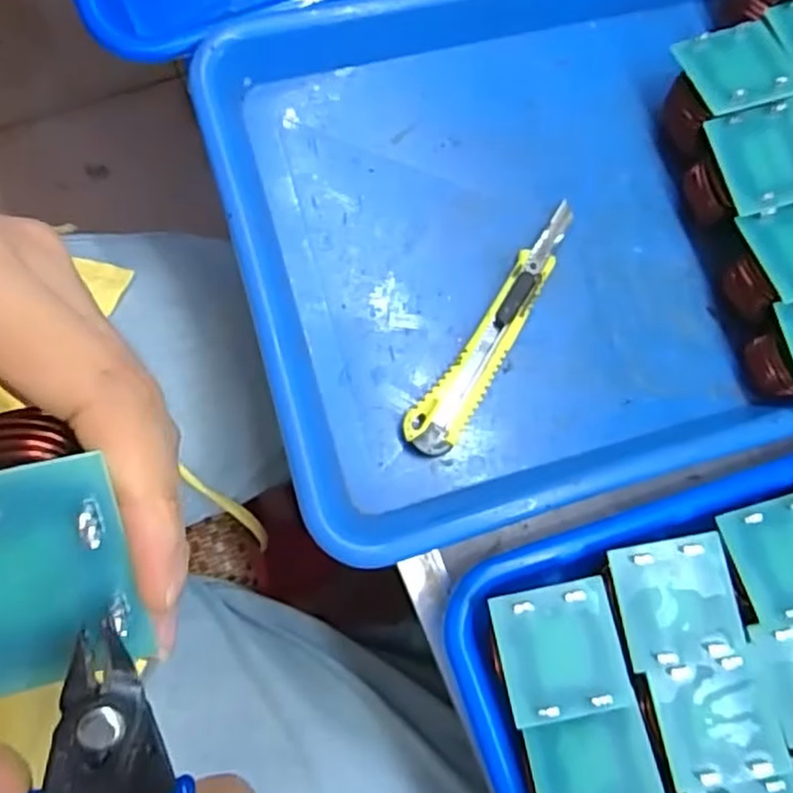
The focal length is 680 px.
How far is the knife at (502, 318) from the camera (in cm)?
31.8
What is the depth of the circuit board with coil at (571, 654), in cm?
25.7
